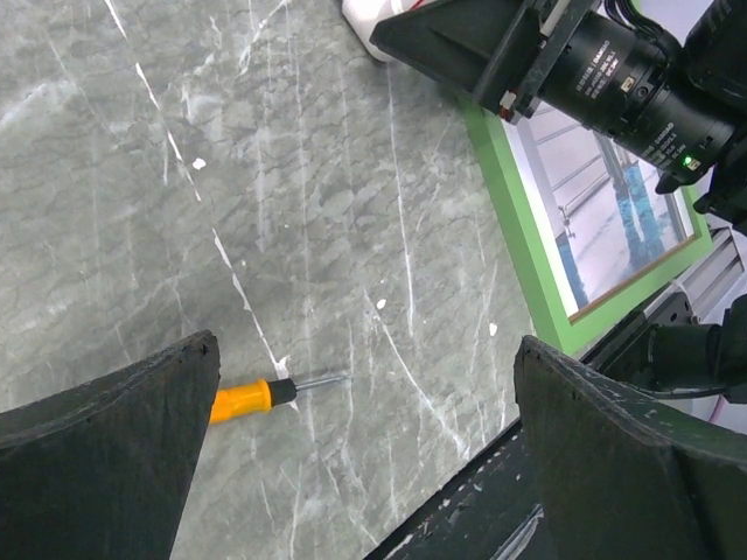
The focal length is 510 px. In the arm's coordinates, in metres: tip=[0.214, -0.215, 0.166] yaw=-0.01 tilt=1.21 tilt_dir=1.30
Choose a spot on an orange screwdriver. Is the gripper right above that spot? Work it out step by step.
Orange screwdriver: pixel (249, 399)
Where the gripper would land: (210, 368)
Gap right in the picture: about 0.017 m
Gap up in the picture: about -0.016 m
Picture right, in the arm's axes = (cos(yaw), sin(yaw)) = (cos(-0.01), sin(-0.01)) = (1.000, -0.010)
Picture up, in the arm's axes = (-sin(yaw), cos(yaw)) = (0.010, 1.000)
Move = gap right * picture right + gap up * picture up = 0.017 * (1.000, -0.010) + (-0.016) * (0.010, 1.000) = (0.017, -0.016) m
Target = tip + move = (0.214, -0.215) + (0.017, -0.016) = (0.231, -0.231) m
Distance to move = sqrt(0.017^2 + (-0.016)^2) = 0.023 m
Lined up (within 0.02 m)? 0.023 >= 0.02, so no
